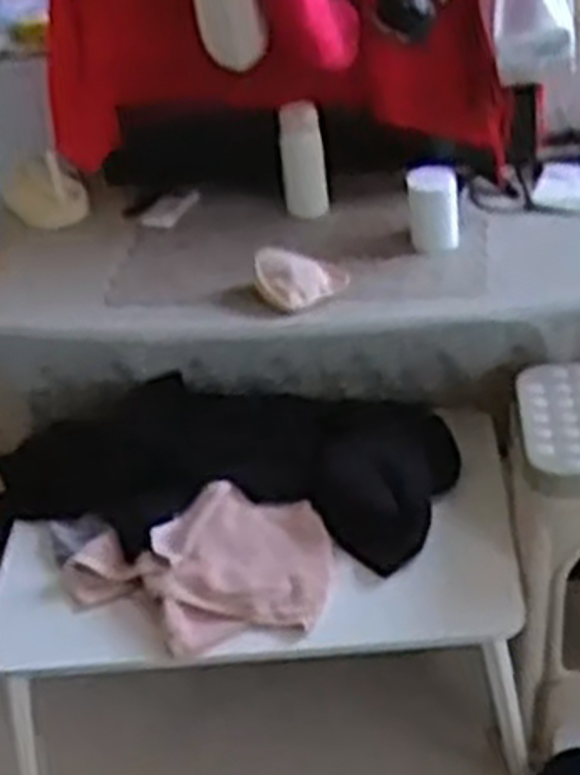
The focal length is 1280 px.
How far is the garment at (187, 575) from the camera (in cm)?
165.8
